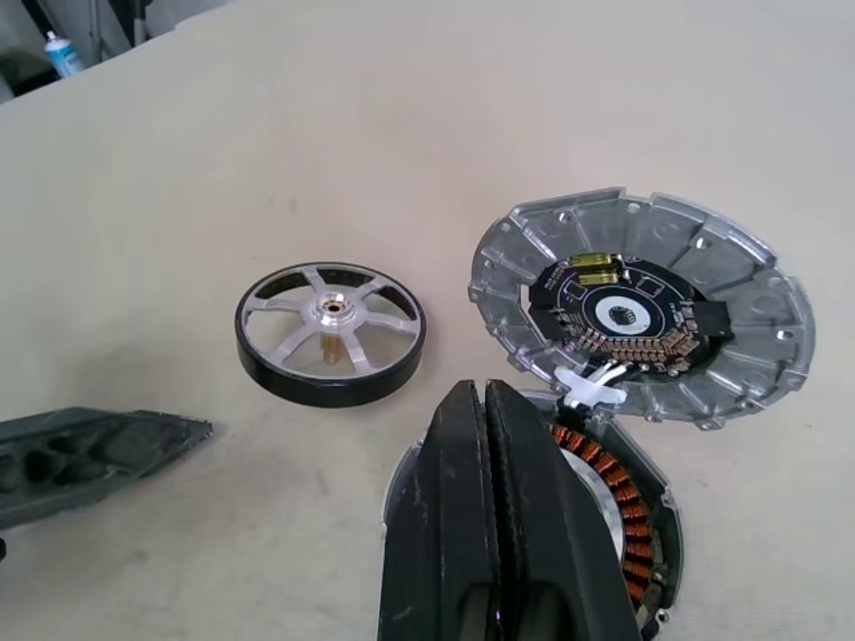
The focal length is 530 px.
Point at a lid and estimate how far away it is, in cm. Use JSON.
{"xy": [592, 281], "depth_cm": 14.8}
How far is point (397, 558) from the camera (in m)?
0.064
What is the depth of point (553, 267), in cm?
15.2
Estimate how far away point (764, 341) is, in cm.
12.9
